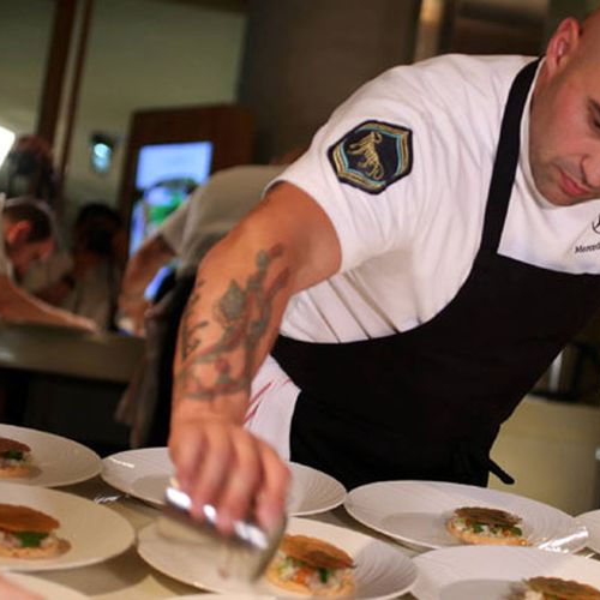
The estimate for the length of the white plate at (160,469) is 27 cm.
